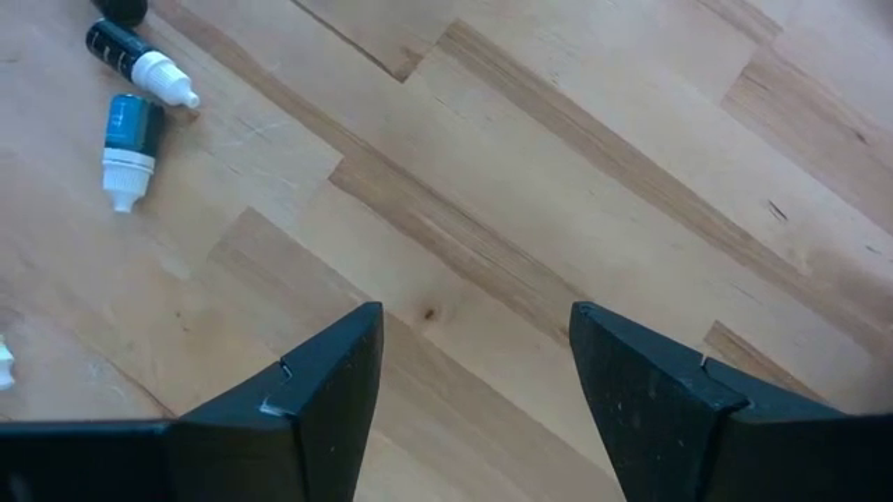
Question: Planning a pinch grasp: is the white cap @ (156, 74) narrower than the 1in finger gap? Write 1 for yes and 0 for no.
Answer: 1

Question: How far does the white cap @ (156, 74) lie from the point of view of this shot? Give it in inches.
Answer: I'd say 7.4in.

